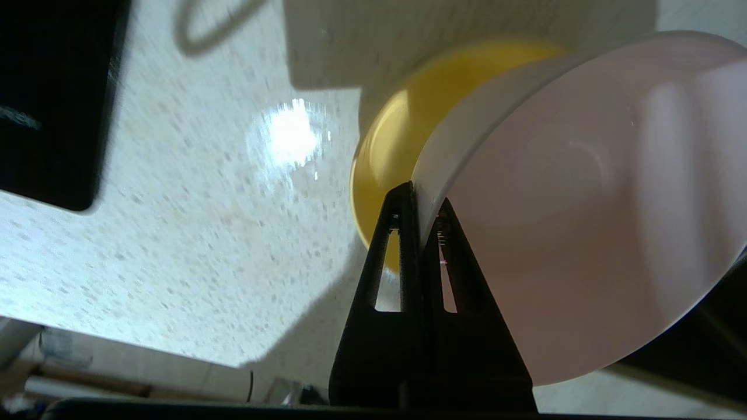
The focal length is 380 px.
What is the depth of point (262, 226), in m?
0.225
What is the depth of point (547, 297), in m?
0.183
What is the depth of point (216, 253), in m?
0.232
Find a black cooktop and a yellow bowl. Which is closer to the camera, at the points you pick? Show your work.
Black cooktop: at (60, 35), depth ≈ 16.0 cm
Yellow bowl: at (413, 111), depth ≈ 19.6 cm
Comparison: 16.0 < 19.6
Answer: black cooktop
